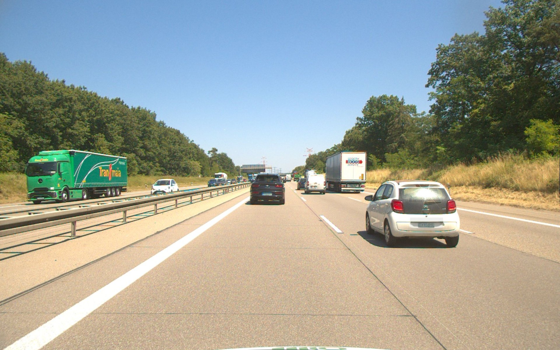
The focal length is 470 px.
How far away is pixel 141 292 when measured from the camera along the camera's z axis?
20.6ft

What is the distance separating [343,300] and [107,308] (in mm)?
2830

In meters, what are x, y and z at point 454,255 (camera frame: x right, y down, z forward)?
(3.39, 1.58, 9.39)

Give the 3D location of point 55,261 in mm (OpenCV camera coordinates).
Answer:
(-4159, 1543, 8559)

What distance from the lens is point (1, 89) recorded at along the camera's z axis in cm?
6393

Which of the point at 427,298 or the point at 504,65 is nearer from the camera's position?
the point at 427,298

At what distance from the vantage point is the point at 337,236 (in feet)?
40.5

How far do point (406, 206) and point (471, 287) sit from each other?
3.01m

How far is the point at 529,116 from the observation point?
4216 centimetres

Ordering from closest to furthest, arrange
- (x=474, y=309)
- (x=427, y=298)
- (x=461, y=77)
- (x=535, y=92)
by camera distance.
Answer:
1. (x=474, y=309)
2. (x=427, y=298)
3. (x=535, y=92)
4. (x=461, y=77)

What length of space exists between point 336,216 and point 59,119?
240 feet

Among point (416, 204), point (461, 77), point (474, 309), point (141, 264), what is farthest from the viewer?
point (461, 77)

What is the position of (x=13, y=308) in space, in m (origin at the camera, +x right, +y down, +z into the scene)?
(-3.13, 1.50, 5.44)

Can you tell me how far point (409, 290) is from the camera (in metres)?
6.46

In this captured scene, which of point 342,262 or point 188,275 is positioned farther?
point 342,262

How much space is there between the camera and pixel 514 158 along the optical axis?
35750mm

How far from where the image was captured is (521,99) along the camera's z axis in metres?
45.3

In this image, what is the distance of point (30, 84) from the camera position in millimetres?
73457

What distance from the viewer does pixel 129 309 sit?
5.43 m

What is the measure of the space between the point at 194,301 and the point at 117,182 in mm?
46237

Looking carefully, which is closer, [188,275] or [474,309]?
[474,309]

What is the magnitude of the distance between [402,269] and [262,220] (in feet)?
29.7

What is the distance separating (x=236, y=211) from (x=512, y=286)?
15.2 meters
